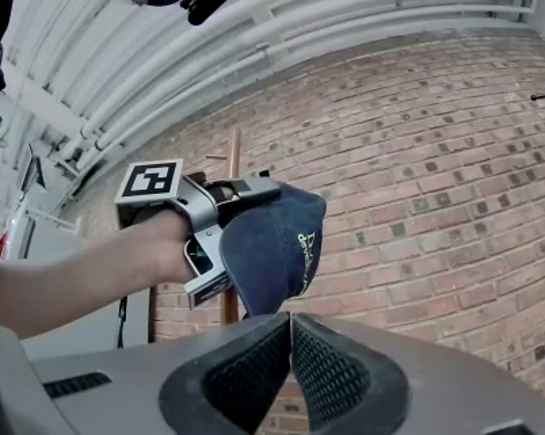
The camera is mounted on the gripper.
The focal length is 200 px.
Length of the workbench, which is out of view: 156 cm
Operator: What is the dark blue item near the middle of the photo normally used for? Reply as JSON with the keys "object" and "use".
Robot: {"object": "baseball cap", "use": "worn on the head to shade the face from the sun"}
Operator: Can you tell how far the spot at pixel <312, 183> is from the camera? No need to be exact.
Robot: I'd say 711 mm.
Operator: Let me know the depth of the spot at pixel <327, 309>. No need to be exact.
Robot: Roughly 549 mm.
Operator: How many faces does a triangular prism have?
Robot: A triangular prism has five faces.
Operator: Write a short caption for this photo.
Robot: Handing over a navy cap
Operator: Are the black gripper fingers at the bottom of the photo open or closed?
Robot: Closed
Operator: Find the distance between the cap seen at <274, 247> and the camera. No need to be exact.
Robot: The cap seen at <274, 247> sits about 204 mm away.
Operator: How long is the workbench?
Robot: 156 cm
